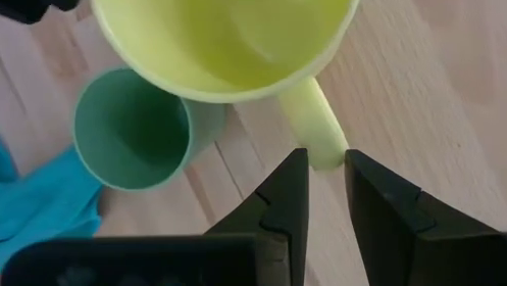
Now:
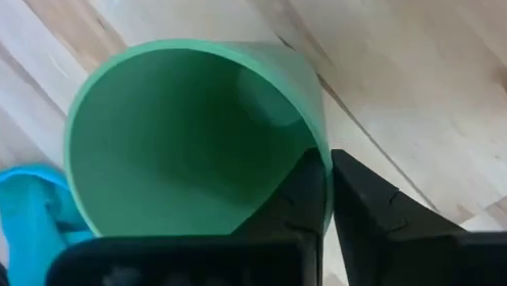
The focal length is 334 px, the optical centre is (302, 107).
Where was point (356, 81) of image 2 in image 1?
[227, 130]
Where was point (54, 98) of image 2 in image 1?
[13, 78]
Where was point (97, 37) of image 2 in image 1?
[66, 49]
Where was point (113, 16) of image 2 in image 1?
[84, 41]
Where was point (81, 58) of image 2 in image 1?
[47, 59]
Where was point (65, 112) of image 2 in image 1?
[18, 91]
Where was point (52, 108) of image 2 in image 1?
[7, 85]
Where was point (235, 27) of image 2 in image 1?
hidden
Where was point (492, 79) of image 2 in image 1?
hidden
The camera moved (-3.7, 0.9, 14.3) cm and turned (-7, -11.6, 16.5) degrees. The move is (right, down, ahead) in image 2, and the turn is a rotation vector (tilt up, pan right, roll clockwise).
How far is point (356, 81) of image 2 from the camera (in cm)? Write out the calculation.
Match in image 1: (227, 130)
Lens distortion: small
Corrected for the turn = (227, 130) rotated by (7, 11.6, -16.5) degrees = (299, 100)
Parallax in x = 299 − 356 = -57 px
Pixels from centre = 299 − 302 = -3 px
Depth = (focal length × move right − pixels from centre × move ahead) ÷ parallax = (334 × (-3.7) − (-3) × 14.3) ÷ (-57) = (-1235.8 − (-42.9)) ÷ (-57) = -1192.9 ÷ (-57) = 20.9 cm
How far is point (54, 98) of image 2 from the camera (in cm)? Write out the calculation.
Match in image 1: (13, 78)
Lens distortion: too large to triangulate
Estimated depth ≈ 26.9 cm
